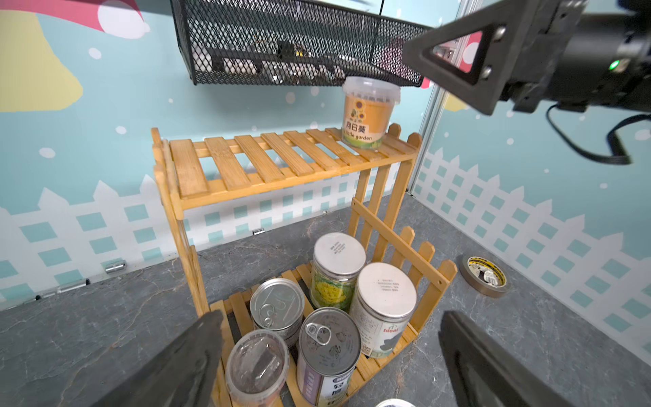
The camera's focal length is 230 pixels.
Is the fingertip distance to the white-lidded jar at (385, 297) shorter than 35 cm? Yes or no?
yes
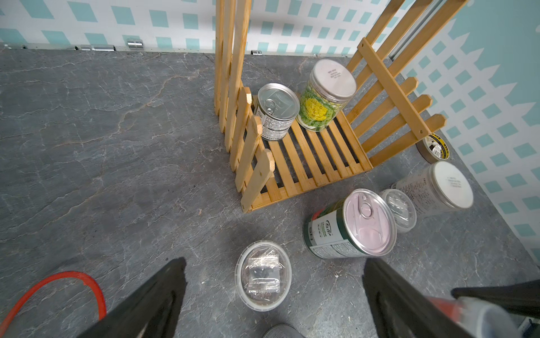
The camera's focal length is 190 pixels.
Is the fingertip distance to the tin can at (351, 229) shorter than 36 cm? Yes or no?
yes
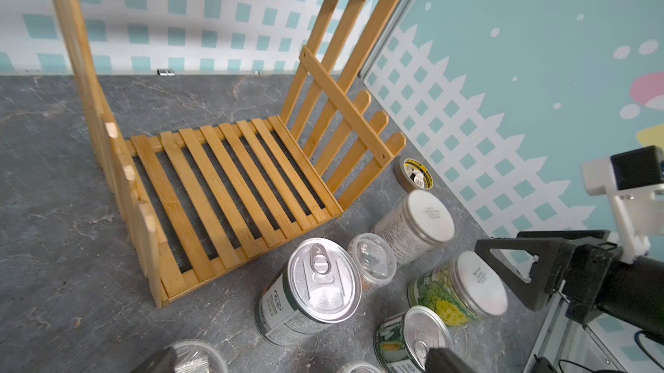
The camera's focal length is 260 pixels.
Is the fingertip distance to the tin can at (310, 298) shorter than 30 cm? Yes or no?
yes
